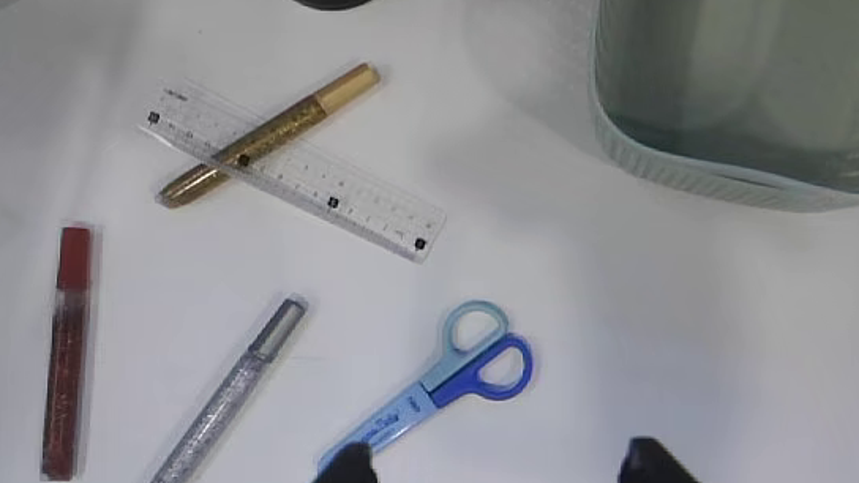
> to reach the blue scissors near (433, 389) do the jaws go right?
No
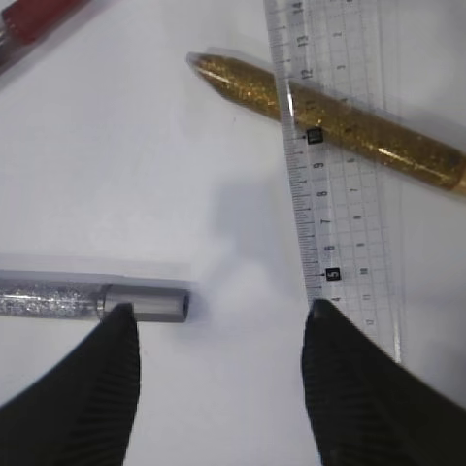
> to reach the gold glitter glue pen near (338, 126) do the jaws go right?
Yes
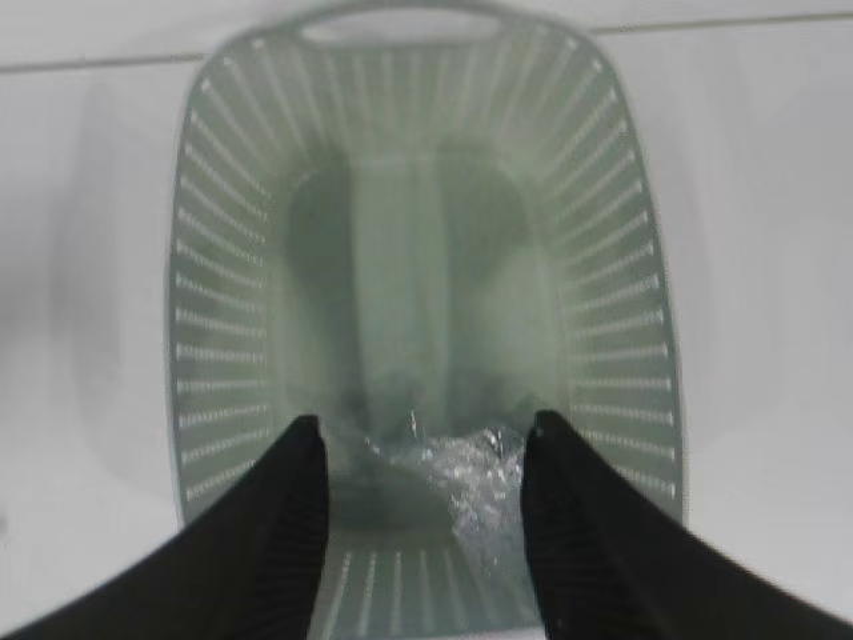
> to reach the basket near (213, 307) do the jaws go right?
No
